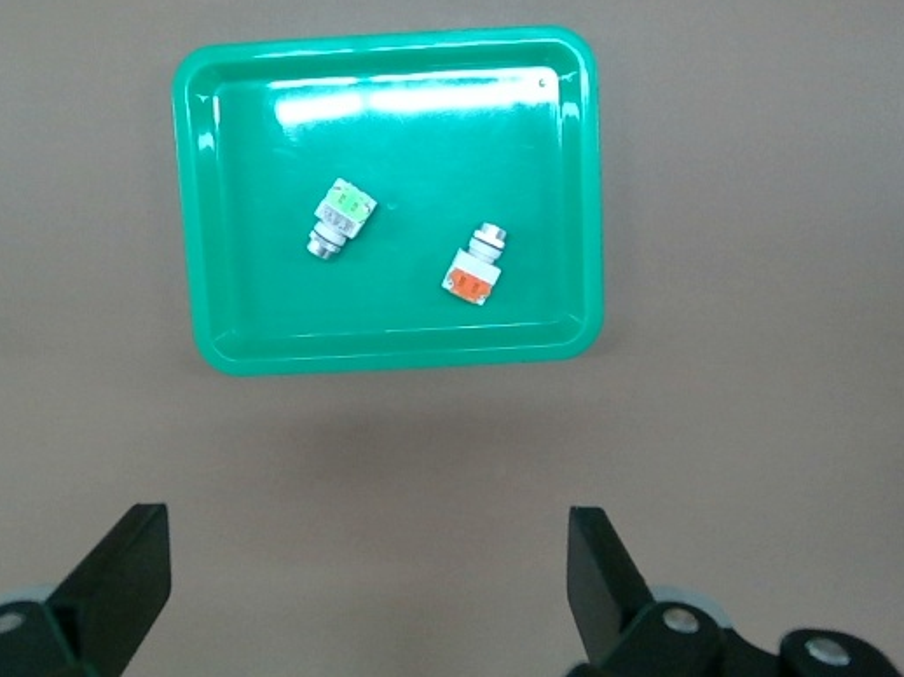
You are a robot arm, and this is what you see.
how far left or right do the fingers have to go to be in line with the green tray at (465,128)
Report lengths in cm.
Right 5cm.
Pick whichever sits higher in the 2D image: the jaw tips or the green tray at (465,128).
The green tray at (465,128).
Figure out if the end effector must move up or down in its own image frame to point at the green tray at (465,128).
Up.
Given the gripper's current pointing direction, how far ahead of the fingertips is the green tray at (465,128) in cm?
About 40cm.
